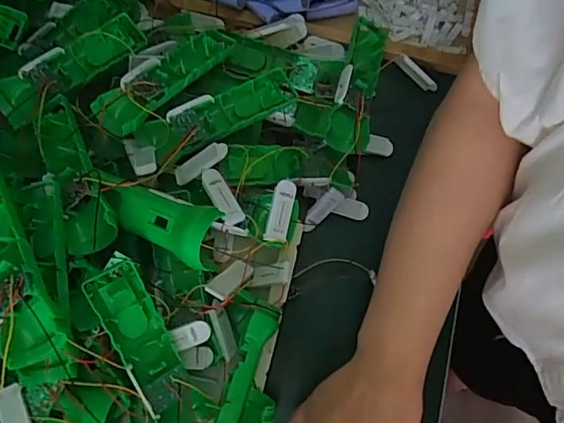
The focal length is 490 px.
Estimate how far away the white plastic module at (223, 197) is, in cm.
46.0
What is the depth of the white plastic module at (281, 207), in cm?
46.2
